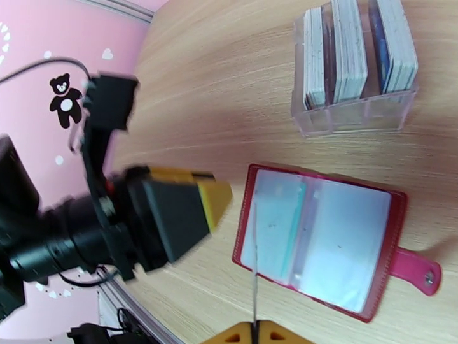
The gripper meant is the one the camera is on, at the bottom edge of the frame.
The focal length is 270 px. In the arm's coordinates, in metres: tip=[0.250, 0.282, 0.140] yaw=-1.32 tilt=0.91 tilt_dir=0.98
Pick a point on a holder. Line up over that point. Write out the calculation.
Holder: at (320, 239)
Where the gripper would land: (363, 282)
Offset right in the image ≈ -0.038 m
Offset up in the image ≈ 0.034 m
Image right, in the arm's axes = (cos(yaw), sin(yaw)) = (cos(-1.32), sin(-1.32)) = (0.248, -0.969)
Image up, in the arm's axes = (-sin(yaw), cos(yaw)) = (0.969, 0.248)
Move = offset right × image right + offset up × image up = -0.038 × (0.248, -0.969) + 0.034 × (0.969, 0.248) = (0.024, 0.045) m
Target = tip + move = (0.250, 0.282) + (0.024, 0.045) = (0.274, 0.327) m
Distance to move = √(0.024² + 0.045²) = 0.051 m
Lined up already (within 0.02 m)? 0.051 ≥ 0.02, so no
